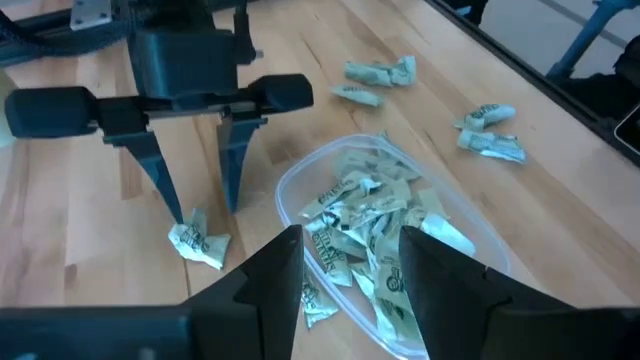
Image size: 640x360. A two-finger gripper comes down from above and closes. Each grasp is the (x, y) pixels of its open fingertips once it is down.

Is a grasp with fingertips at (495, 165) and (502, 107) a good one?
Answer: Yes

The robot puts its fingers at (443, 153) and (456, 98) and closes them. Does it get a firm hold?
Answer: No

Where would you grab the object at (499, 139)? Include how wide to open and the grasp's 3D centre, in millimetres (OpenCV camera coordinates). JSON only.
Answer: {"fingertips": [[472, 106], [512, 175]], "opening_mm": 83, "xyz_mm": [149, -40, 285]}

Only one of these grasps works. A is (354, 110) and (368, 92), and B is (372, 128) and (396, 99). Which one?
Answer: A

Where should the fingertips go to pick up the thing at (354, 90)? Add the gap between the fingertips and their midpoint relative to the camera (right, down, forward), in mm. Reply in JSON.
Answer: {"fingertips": [[350, 116], [371, 87]], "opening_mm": 47, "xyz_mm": [38, -81, 322]}

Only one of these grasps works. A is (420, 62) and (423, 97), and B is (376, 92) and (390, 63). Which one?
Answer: B

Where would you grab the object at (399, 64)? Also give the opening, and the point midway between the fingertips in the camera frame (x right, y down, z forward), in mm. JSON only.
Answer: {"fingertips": [[382, 95], [383, 61]], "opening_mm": 57, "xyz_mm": [63, -110, 338]}

